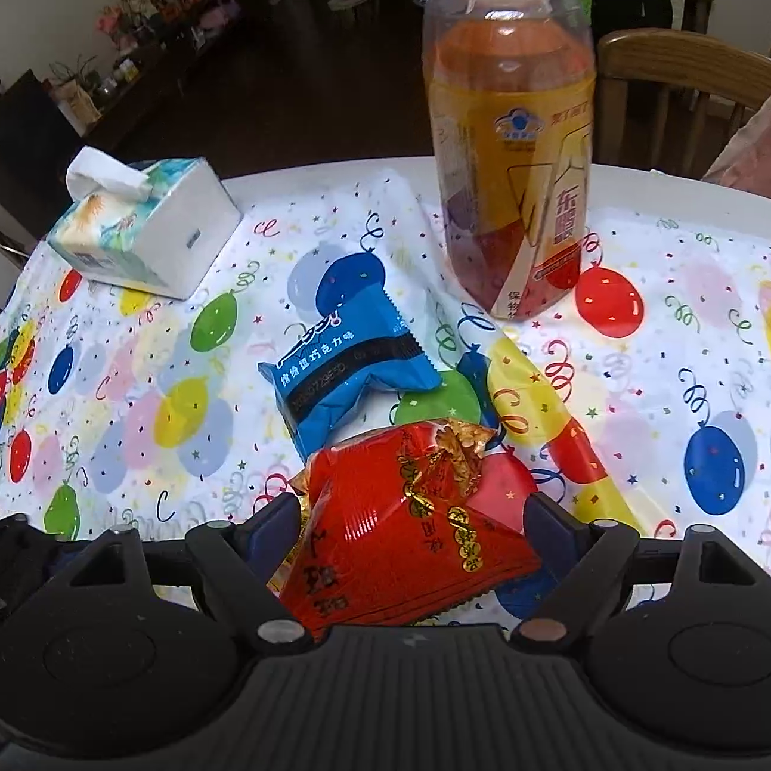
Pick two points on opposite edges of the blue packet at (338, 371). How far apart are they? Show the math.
Actual span ≈ 7.6 cm
Edges: (278, 405), (410, 332)
Apparent span = √((410 - 278)² + (405 - 332)²) = 151 px
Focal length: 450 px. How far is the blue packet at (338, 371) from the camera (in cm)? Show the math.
Depth = focal length · actual span / apparent span = 450 · 7.6 / 151 = 22.6 cm
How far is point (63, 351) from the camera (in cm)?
30.6
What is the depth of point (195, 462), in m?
0.24
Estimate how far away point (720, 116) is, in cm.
43.2
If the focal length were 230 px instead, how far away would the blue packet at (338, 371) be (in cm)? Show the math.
Depth = focal length · actual span / apparent span = 230 · 7.6 / 151 = 11.6 cm
